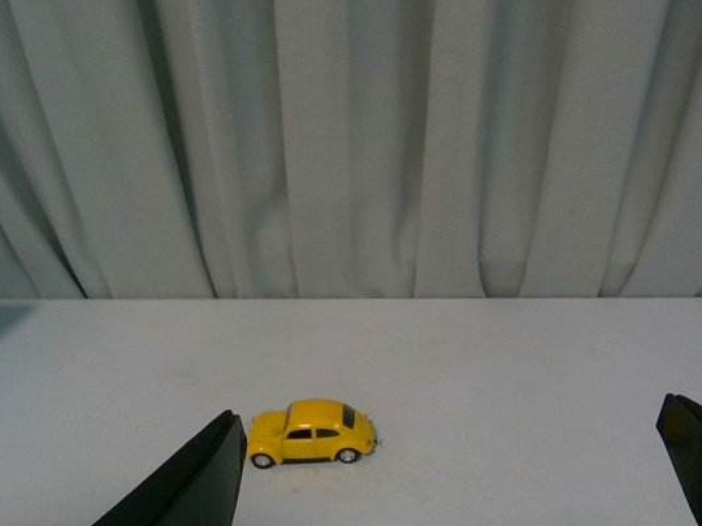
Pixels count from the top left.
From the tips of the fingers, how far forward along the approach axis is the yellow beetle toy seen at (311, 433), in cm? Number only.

21.1

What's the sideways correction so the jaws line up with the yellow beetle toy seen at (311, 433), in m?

left: 0.066

